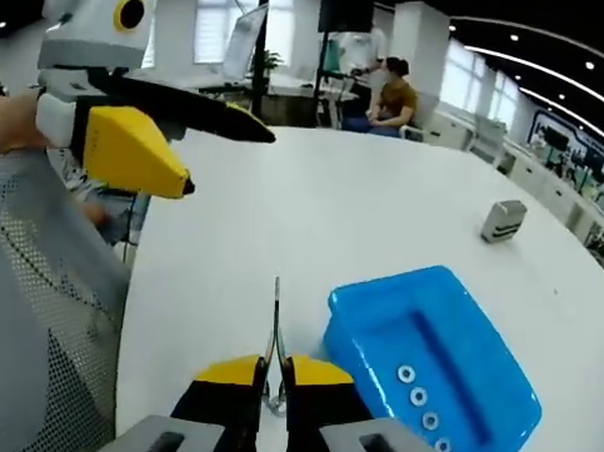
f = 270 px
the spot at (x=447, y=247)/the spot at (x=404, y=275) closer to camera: spot at (x=404, y=275)
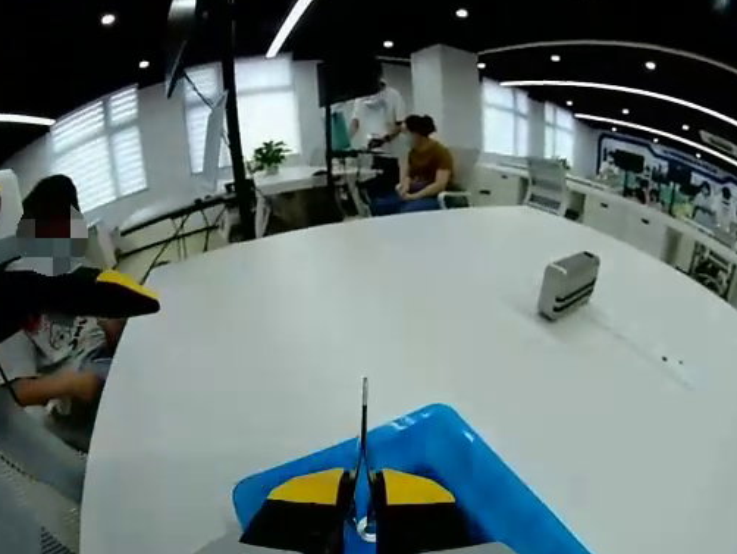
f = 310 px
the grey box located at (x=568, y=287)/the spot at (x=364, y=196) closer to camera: grey box located at (x=568, y=287)
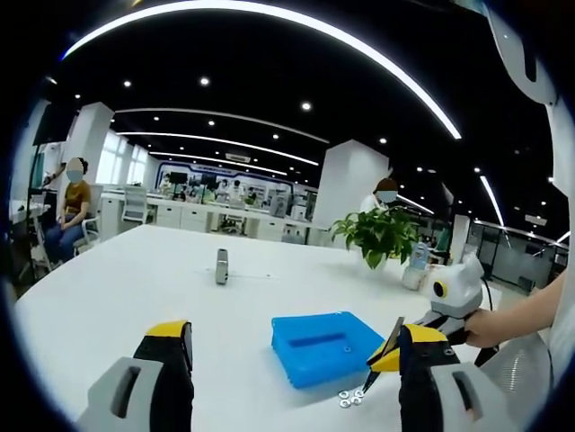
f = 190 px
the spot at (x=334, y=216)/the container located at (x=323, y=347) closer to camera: container located at (x=323, y=347)
